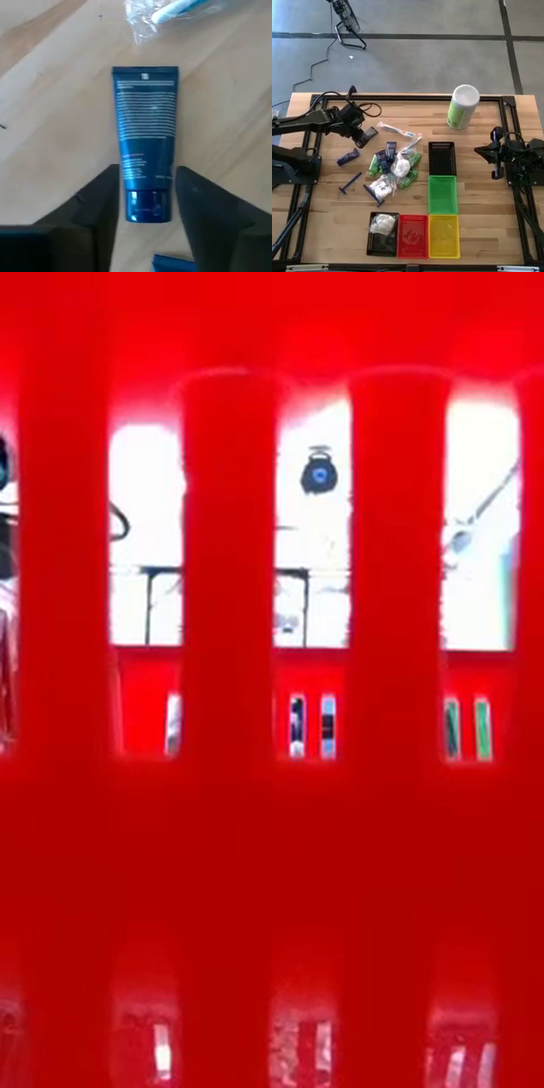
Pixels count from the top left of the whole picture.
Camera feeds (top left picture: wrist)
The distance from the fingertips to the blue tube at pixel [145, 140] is 0.037 m.
